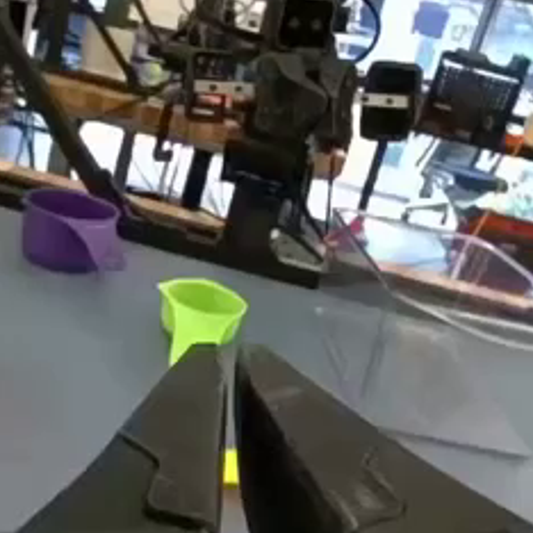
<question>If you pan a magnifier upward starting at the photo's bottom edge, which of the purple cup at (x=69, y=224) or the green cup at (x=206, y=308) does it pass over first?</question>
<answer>The green cup</answer>
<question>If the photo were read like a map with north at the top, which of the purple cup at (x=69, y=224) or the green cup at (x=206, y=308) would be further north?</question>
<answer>The purple cup</answer>
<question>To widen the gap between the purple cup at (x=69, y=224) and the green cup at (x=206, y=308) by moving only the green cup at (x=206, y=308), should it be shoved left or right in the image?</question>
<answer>Right</answer>
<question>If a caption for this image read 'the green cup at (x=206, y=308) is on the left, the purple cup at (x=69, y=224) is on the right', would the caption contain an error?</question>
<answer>Yes</answer>
